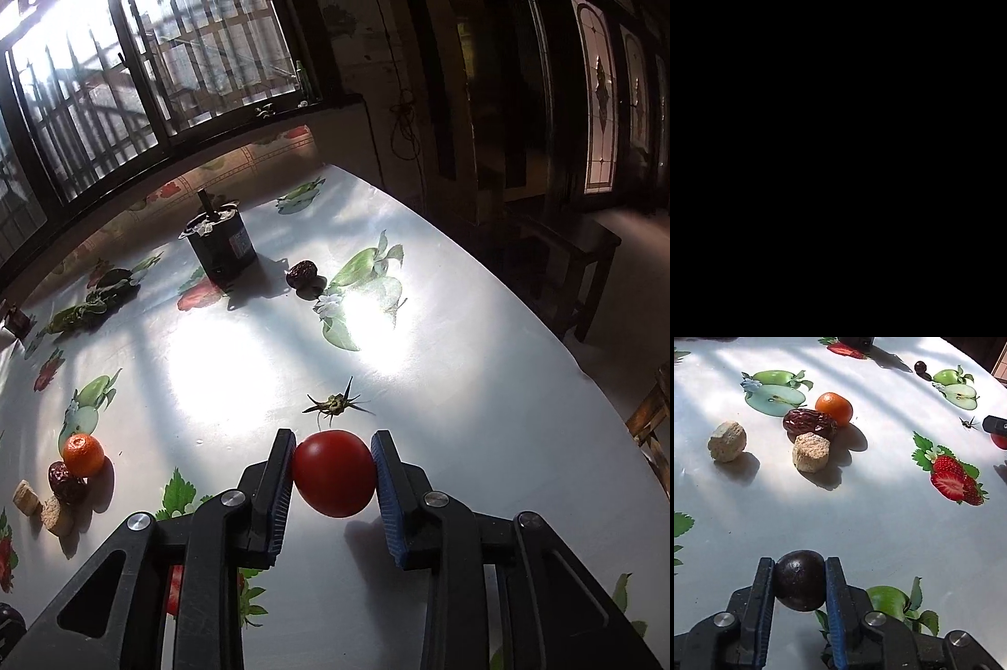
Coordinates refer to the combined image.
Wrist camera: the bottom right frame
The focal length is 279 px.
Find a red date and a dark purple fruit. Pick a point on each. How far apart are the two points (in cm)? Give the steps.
Red date: at (810, 424), depth ≈ 21.2 cm
Dark purple fruit: at (800, 580), depth ≈ 10.9 cm
Gap in the image plane ≈ 8.9 cm
Depth gap = 21.2 − 10.9 = 10.3 cm
Distance = √(gap in the image plane² + depth gap²) = √(8.9² + 10.3²) = 13.6 cm
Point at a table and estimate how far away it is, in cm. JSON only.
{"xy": [720, 514], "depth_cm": 17.5}
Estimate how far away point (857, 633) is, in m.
0.07
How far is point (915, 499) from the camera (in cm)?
20.5
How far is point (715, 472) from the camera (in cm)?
19.5
